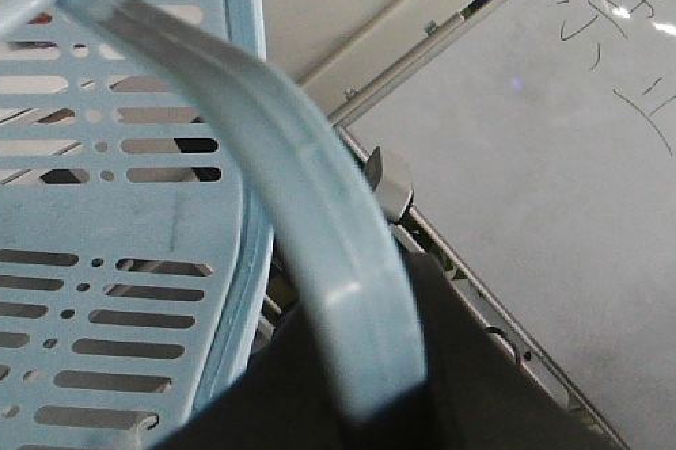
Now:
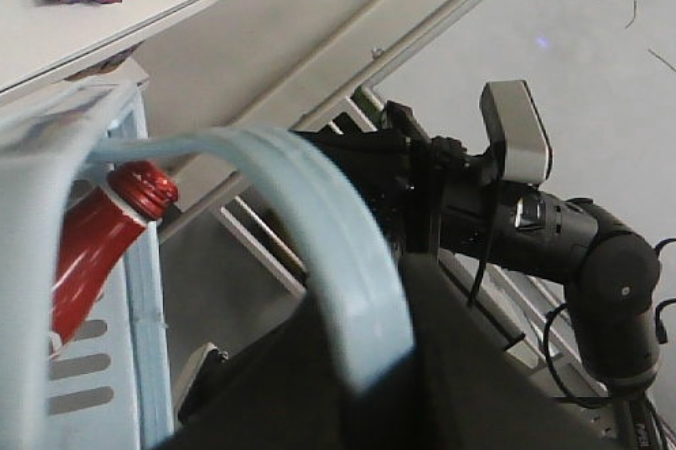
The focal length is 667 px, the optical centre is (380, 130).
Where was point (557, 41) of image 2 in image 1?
[526, 82]
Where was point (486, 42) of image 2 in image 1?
[458, 83]
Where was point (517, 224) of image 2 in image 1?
moved
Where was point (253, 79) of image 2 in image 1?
hidden
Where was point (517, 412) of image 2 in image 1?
on the gripper
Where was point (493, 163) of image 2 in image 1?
moved
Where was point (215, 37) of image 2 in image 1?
hidden
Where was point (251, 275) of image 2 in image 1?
hidden
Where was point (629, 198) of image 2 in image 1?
[599, 235]
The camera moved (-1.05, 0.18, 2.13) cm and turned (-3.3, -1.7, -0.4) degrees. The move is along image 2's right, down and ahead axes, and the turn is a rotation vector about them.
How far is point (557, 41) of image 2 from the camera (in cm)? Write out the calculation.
In image 1: (526, 82)
Lens distortion: small
Corrected for the turn = (526, 82) rotated by (3.3, 1.7, 0.4) degrees = (548, 44)
Parallax in x = 548 - 557 = -9 px, too small to triangulate
Depth by eye ≈ 120.0 cm
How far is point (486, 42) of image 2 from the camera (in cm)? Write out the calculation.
In image 1: (458, 83)
Lens distortion: small
Corrected for the turn = (458, 83) rotated by (3.3, 1.7, 0.4) degrees = (479, 45)
Parallax in x = 479 - 486 = -7 px, too small to triangulate
Depth by eye ≈ 122.1 cm
